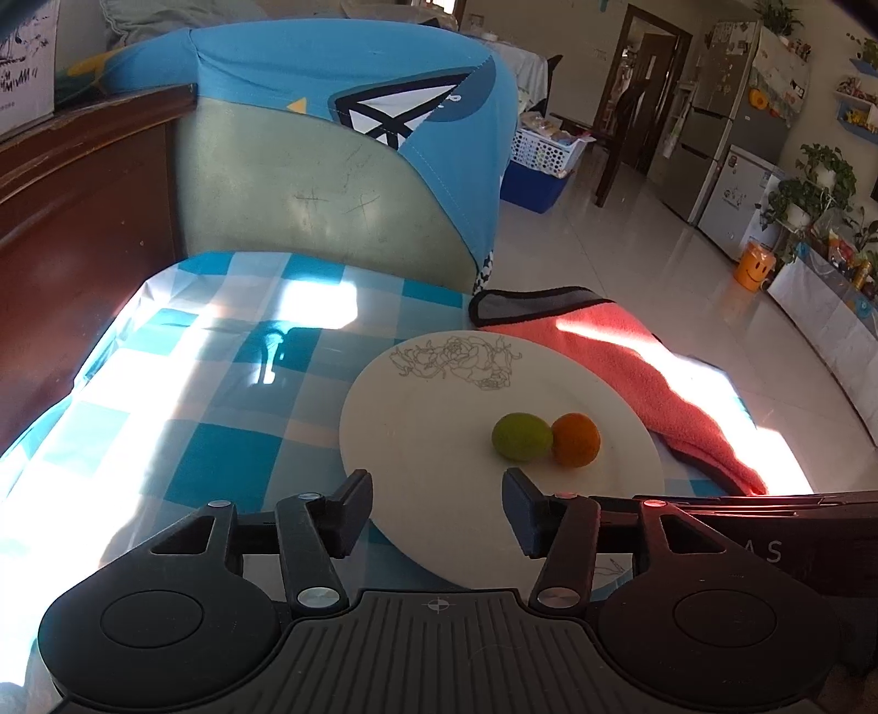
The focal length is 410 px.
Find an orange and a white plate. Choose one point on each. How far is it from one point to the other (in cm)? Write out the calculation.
Orange: pixel (575, 440), depth ~ 23.3 cm
White plate: pixel (417, 418), depth ~ 24.9 cm
Offset in the image plane ~ 9.5 cm
Depth offset = 24.9 - 23.3 = 1.6 cm
Total distance = sqrt(offset in the image plane**2 + depth offset**2) = sqrt(9.5**2 + 1.6**2) = 9.6 cm
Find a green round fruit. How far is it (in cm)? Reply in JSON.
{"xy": [522, 437], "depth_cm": 23.5}
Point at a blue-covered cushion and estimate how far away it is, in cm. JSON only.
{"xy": [341, 110], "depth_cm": 27.7}
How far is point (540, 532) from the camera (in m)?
0.10
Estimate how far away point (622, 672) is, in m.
0.04
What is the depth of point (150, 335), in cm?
26.6
